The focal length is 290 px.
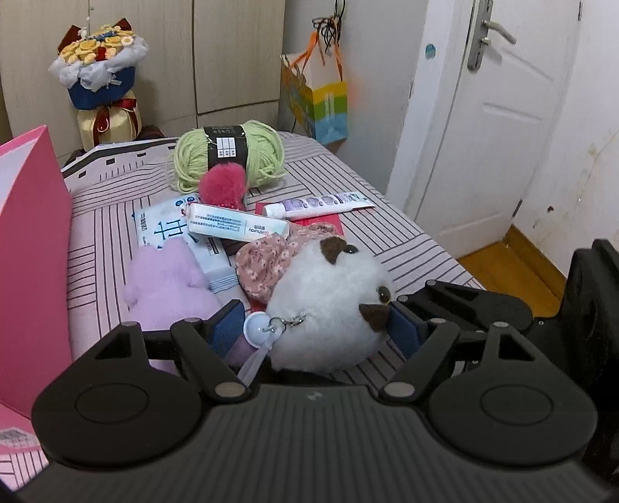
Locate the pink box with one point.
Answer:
(31,232)

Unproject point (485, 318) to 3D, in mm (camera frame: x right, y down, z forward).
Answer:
(104, 48, 146)

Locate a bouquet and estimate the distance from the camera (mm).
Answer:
[101, 74], 452 mm

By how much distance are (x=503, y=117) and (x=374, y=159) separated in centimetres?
45.9

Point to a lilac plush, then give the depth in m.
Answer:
(166, 283), 0.168 m

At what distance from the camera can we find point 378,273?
140 mm

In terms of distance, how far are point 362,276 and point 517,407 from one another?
0.320 feet

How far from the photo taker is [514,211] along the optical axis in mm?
1131

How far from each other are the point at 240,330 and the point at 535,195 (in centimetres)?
151.8

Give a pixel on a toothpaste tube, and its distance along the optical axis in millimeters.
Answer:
(321,203), 300 millimeters

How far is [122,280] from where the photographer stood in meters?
0.21

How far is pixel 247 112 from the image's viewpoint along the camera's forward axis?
1035 mm

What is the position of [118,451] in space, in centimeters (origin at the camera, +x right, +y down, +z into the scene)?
(-3.6, 3.9, 3.3)

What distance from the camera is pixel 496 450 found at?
0.04 meters

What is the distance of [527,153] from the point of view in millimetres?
875

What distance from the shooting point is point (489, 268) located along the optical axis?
3.825ft

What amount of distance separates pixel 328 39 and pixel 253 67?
0.38 metres

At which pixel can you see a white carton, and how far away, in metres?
(236, 226), 0.211 metres

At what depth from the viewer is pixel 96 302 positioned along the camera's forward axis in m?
0.19

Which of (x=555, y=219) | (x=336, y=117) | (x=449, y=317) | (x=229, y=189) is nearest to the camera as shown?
(x=449, y=317)

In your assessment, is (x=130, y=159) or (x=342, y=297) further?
(x=130, y=159)

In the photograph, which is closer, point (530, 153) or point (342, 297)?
point (342, 297)

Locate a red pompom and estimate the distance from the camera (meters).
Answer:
(223,186), 0.238 meters
